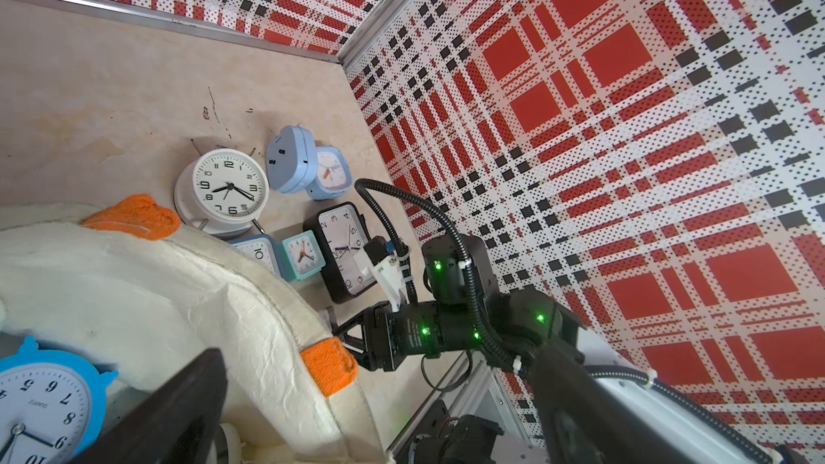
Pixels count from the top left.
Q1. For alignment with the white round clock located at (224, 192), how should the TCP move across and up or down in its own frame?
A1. The gripper should go 210 mm left and 115 mm down.

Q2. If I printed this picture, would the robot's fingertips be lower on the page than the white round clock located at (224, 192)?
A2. Yes.

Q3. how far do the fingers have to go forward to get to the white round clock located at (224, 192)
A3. 319 mm or so.

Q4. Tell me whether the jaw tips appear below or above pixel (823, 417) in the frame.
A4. The jaw tips appear above pixel (823, 417) in the frame.

